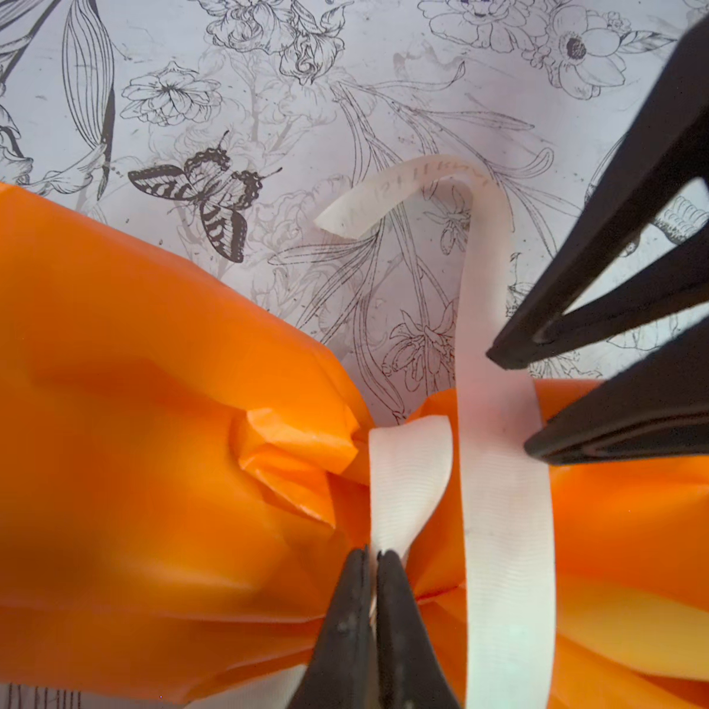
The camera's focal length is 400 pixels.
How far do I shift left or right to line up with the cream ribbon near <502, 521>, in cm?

About 3.5 centimetres right, I think.

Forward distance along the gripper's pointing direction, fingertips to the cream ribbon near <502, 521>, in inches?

Close to 0.5 inches.

